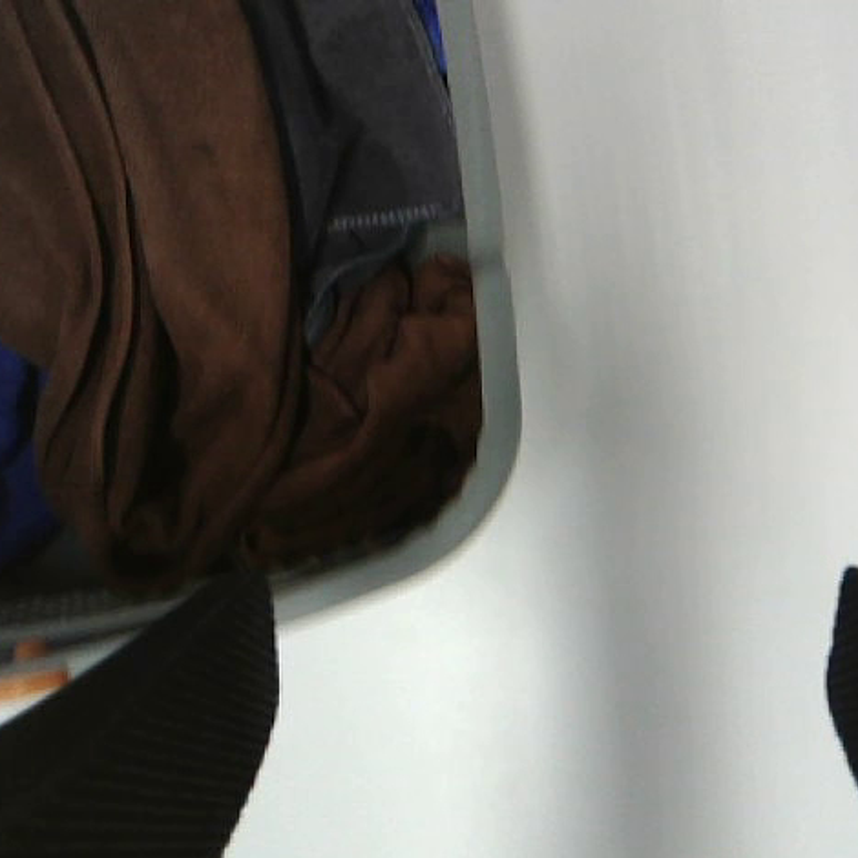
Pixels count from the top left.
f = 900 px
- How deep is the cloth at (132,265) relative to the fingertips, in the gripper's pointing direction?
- ~234 mm.
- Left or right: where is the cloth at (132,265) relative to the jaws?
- Left.
